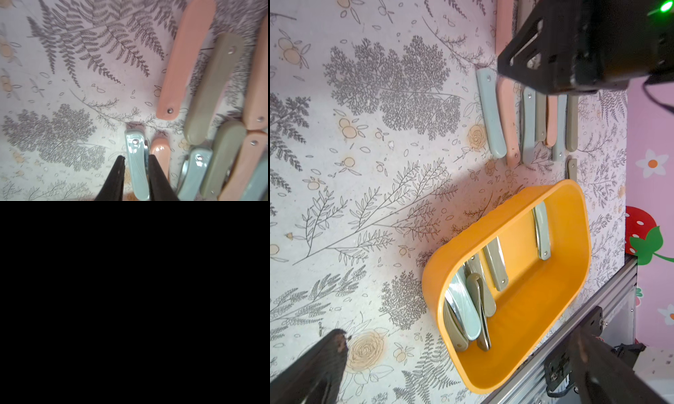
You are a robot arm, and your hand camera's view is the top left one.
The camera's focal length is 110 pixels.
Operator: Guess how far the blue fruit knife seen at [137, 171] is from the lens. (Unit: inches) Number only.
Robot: 5.0
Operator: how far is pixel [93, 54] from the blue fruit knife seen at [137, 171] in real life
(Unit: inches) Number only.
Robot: 4.8
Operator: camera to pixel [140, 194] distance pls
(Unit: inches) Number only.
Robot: 5.4
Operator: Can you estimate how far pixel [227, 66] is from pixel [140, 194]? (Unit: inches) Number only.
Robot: 6.2
